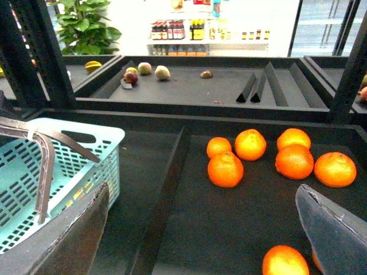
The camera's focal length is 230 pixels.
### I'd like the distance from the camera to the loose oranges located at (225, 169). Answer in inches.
24

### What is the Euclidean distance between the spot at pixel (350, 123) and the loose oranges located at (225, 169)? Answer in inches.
20

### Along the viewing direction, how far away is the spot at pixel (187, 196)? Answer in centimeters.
62

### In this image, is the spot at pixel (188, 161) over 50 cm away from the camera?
yes

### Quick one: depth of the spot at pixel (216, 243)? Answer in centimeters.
51

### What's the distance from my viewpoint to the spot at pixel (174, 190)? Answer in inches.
25

